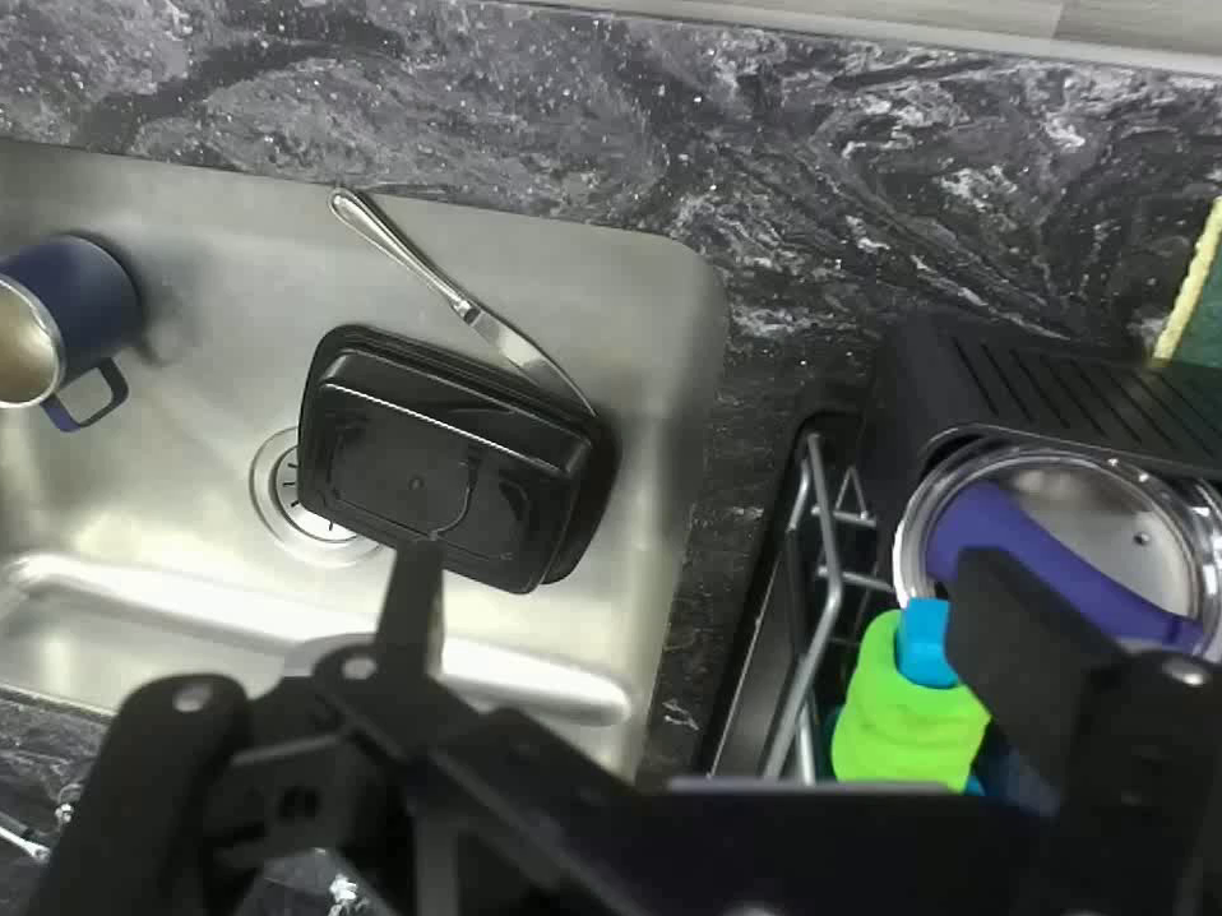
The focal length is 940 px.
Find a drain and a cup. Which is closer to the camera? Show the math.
Drain: pixel (287, 517), depth ≈ 72.4 cm
Cup: pixel (52, 314), depth ≈ 58.4 cm
Depths: 58.4 < 72.4
Answer: cup
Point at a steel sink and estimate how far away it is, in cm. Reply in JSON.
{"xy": [185, 537], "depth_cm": 75.2}
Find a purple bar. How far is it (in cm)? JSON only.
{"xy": [1064, 560], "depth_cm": 27.4}
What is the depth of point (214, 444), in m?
0.704
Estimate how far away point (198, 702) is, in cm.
10.5
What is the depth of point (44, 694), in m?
0.703
